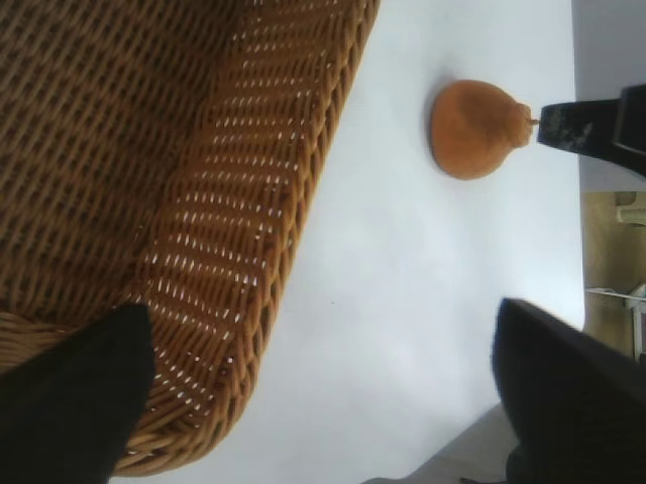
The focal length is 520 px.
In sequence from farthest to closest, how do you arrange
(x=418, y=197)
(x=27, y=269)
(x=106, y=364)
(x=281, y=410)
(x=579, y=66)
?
(x=579, y=66)
(x=418, y=197)
(x=281, y=410)
(x=27, y=269)
(x=106, y=364)

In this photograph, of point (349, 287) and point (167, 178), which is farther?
point (349, 287)

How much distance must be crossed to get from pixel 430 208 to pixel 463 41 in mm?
148

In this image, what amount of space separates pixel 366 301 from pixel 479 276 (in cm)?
15.3

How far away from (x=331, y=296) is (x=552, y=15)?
0.422 meters

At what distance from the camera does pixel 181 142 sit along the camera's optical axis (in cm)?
26.6

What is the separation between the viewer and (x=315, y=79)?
0.748ft

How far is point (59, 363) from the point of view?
0.292 feet

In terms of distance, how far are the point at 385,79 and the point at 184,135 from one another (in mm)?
172

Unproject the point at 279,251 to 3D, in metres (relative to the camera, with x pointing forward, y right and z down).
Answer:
(0.205, -0.020, 0.009)

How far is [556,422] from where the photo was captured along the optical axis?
9.0 centimetres

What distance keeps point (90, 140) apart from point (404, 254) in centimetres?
24.3

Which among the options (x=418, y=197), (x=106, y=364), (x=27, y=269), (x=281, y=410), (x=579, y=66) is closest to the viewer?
(x=106, y=364)

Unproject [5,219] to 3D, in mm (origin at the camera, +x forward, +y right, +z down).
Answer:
(214, -132, -4)

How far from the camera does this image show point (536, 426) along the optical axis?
0.319 feet

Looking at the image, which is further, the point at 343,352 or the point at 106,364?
the point at 343,352

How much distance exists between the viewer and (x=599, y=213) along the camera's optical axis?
2451 millimetres

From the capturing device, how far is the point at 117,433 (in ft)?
0.321

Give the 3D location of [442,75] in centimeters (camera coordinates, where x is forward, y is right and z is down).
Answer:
(42.7, 9.2, -12.6)

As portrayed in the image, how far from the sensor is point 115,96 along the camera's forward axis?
0.793ft

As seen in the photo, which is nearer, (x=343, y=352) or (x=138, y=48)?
(x=138, y=48)

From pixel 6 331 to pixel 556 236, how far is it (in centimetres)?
54.3

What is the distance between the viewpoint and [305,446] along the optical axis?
338 millimetres
